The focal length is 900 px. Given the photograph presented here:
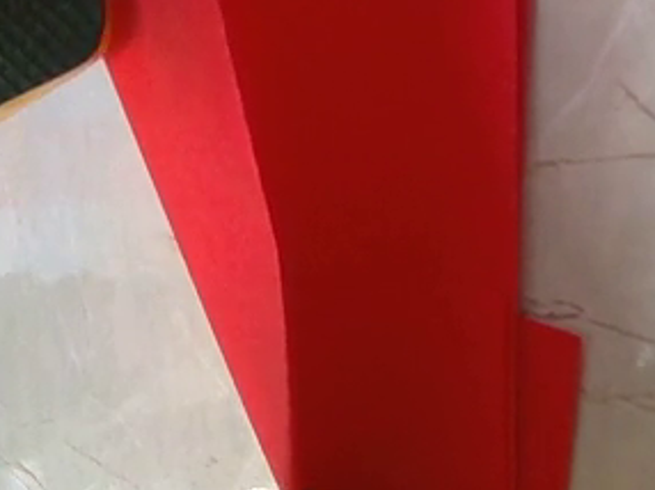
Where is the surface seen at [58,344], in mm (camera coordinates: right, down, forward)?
(-47, 17, 154)

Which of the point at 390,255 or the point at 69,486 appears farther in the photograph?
the point at 69,486

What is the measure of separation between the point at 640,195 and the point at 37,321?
11.9 centimetres

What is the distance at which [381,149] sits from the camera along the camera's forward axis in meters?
0.081

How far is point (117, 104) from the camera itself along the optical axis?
12.9cm

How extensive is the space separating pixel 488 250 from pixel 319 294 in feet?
0.057

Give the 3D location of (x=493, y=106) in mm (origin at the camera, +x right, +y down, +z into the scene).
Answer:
(14, -12, 76)

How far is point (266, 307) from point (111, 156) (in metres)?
0.042

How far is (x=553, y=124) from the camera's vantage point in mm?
75

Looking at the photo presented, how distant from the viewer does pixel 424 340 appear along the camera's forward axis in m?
0.082

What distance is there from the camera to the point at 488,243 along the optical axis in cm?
7.8

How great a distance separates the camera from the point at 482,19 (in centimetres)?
7.5

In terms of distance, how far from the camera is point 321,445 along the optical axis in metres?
0.090

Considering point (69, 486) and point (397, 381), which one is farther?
point (69, 486)

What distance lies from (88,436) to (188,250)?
49mm

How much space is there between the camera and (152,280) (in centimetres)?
12.8

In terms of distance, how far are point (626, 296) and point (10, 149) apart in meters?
0.122

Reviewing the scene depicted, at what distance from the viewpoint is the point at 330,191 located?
0.084 m

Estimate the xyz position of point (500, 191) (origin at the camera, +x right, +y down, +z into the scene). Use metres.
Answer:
(0.015, -0.005, 0.077)

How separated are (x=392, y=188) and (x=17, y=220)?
10.2 centimetres
